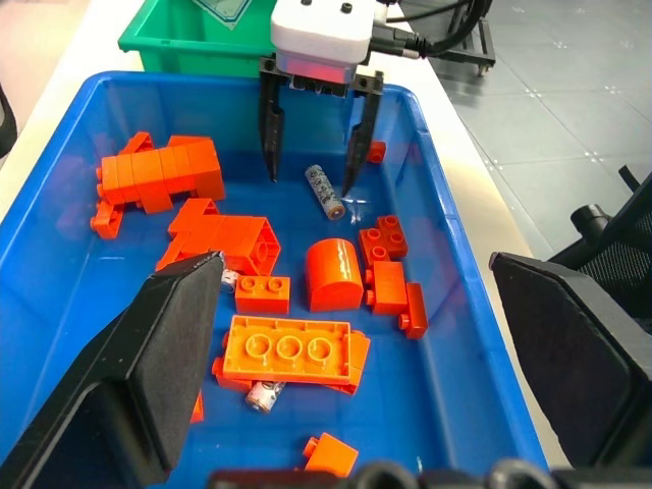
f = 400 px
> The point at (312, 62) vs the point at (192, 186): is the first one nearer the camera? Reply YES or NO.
YES
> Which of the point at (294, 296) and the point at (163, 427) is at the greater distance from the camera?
point at (294, 296)
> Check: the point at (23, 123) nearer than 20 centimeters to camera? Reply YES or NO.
NO
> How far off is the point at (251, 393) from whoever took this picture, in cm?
19.1
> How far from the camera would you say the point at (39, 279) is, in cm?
19.8
